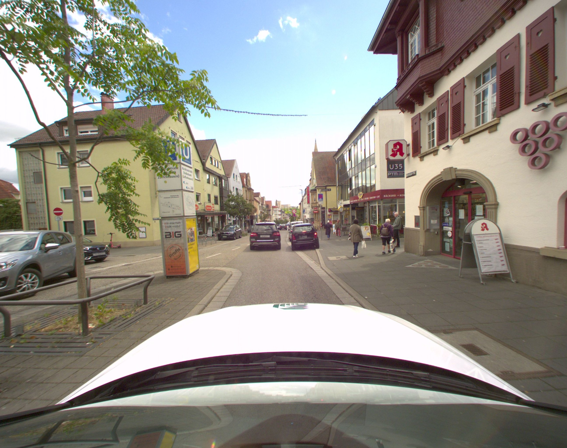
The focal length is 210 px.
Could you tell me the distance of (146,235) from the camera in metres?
17.1

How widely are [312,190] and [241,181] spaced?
17.4m

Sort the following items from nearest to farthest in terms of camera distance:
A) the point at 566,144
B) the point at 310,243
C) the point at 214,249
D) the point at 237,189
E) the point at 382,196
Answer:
the point at 566,144
the point at 310,243
the point at 214,249
the point at 382,196
the point at 237,189

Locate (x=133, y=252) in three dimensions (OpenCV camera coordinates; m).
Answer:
(-10.28, 1.98, 14.18)

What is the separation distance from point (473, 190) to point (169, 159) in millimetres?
8050

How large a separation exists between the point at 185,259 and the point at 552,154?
27.7ft

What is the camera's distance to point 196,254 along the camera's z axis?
264 inches

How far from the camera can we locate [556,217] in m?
4.02

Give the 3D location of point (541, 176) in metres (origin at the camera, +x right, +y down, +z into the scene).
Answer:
(5.00, -0.91, 4.18)

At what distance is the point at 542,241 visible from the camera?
13.8 ft

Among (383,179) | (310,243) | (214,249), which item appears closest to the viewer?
(310,243)

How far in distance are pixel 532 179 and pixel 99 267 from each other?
559 inches

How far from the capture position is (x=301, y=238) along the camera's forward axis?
1238 centimetres

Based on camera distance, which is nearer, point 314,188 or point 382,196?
point 382,196

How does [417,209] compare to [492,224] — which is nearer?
[492,224]

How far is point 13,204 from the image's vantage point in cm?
2512

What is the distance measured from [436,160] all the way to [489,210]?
2689 mm

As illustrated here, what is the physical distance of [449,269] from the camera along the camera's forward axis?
5.94m

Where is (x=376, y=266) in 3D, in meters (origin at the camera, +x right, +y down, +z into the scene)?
(2.90, 1.40, 6.89)

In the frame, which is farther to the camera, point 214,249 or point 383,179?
point 383,179

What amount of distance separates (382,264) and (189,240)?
20.4 feet

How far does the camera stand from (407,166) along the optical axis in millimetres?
8953

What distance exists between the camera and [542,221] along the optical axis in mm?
4197
